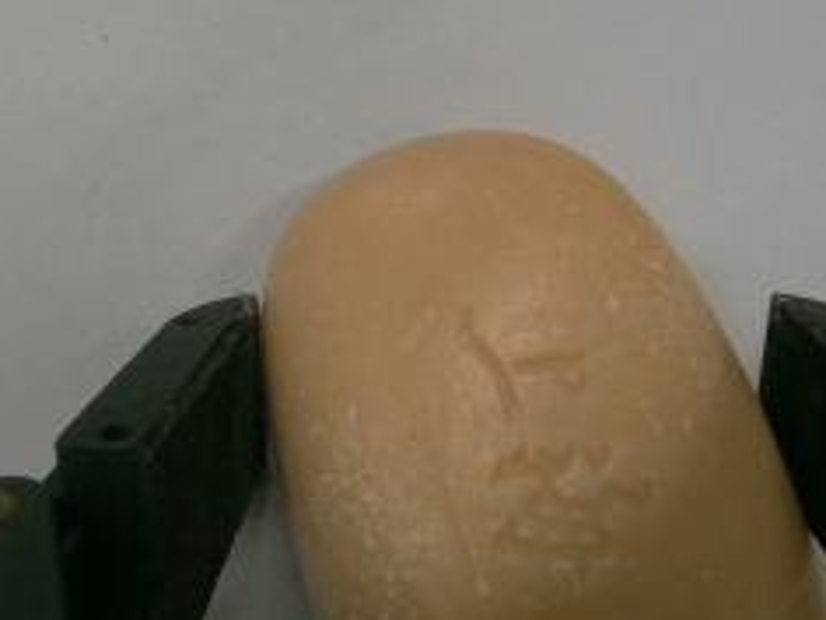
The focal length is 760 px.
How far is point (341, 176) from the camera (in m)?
0.096
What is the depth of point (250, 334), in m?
0.087
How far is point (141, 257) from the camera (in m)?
0.116
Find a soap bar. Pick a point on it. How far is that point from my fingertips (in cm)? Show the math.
Where the fingertips would meet: at (499, 345), depth ≈ 11.2 cm
Soap bar: at (551, 530), depth ≈ 6.8 cm
Forward = object depth − fingertip depth = 6.8 − 11.2 = -4.4 cm
Right of the fingertips ≈ 0.1 cm
Down from the fingertips ≈ 1.4 cm
Total distance = √(forward² + right² + down²) = √((-4.4)² + 0.1² + 1.4²) = 4.6 cm
